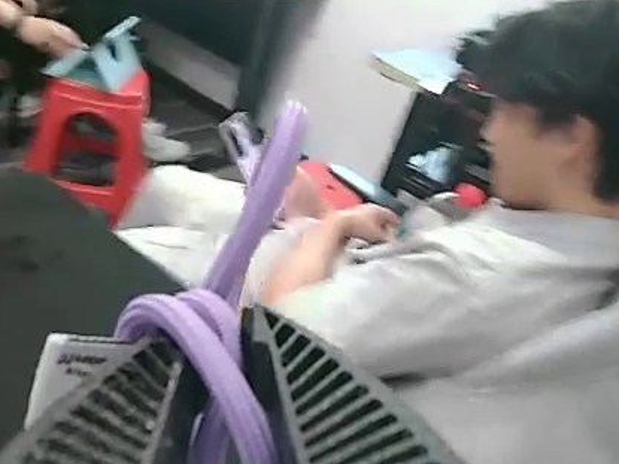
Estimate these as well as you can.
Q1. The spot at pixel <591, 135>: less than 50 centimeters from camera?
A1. No.

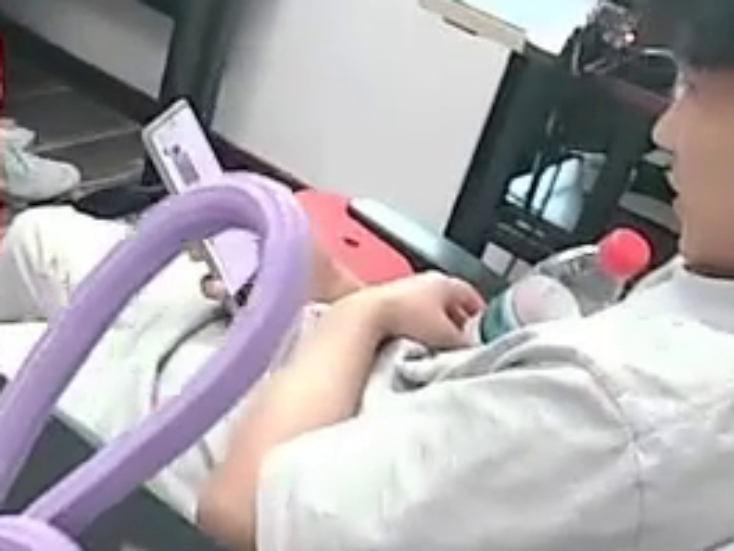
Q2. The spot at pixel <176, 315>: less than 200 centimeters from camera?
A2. Yes.

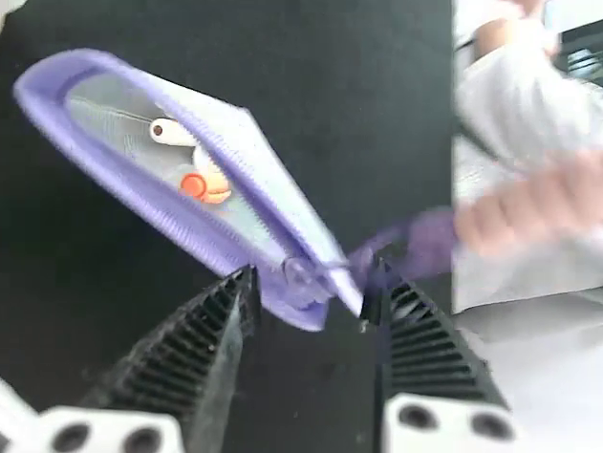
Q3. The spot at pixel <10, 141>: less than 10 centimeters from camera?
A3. No.

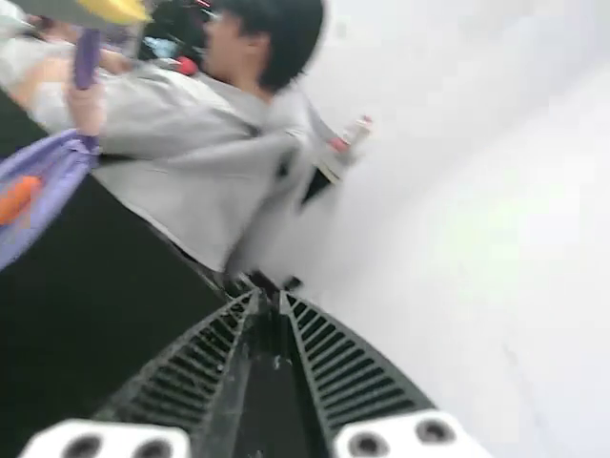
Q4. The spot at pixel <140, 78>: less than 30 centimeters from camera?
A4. No.

